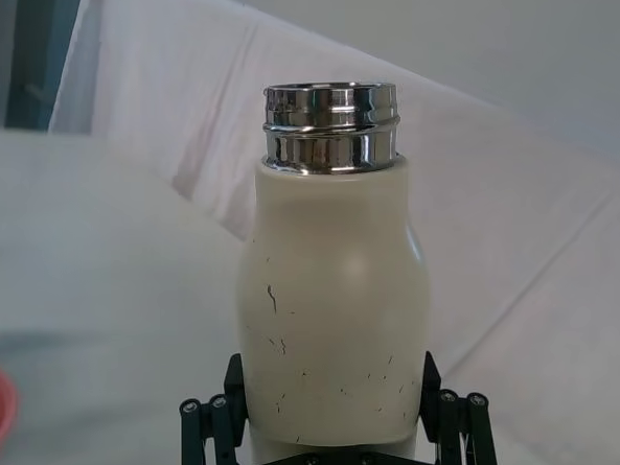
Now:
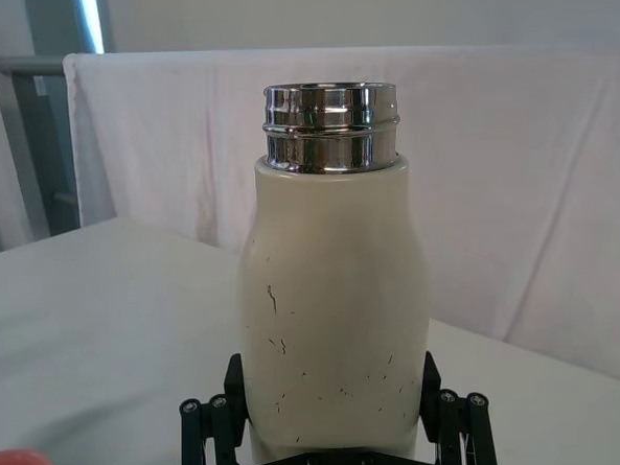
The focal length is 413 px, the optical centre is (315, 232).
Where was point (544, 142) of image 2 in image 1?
[542, 220]
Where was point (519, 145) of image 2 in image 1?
[519, 214]
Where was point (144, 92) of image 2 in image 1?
[171, 20]
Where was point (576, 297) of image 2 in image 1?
[517, 363]
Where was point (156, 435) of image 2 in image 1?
[103, 378]
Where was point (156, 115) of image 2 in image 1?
[175, 48]
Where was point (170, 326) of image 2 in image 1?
[135, 269]
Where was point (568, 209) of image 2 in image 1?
[540, 285]
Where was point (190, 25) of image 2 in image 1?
out of view
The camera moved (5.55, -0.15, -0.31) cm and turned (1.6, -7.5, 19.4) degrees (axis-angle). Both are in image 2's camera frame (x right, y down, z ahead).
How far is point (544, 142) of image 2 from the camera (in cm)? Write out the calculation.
Same point in image 1: (542, 220)
Lens distortion: small
Without the rotation = (542, 220) rotated by (-1.6, 7.5, -19.4) degrees = (599, 140)
Shift in x = 599 - 544 = 55 px
Pixels from centre = 599 - 315 = 284 px
Depth = (focal length * move right - pixels from centre * move ahead) / shift = (413 * 5.55 - 284 * (-0.31)) / 55 = (2292.15 - (-88.04)) / 55 = 2380.19 / 55 = 43.3 cm
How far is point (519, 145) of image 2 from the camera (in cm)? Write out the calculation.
Same point in image 1: (519, 214)
Lens distortion: small
Without the rotation = (519, 214) rotated by (-1.6, 7.5, -19.4) degrees = (572, 143)
Shift in x = 572 - 519 = 53 px
Pixels from centre = 572 - 315 = 257 px
Depth = (focal length * move right - pixels from centre * move ahead) / shift = (413 * 5.55 - 257 * (-0.31)) / 53 = (2292.15 - (-79.67)) / 53 = 2371.82 / 53 = 44.8 cm
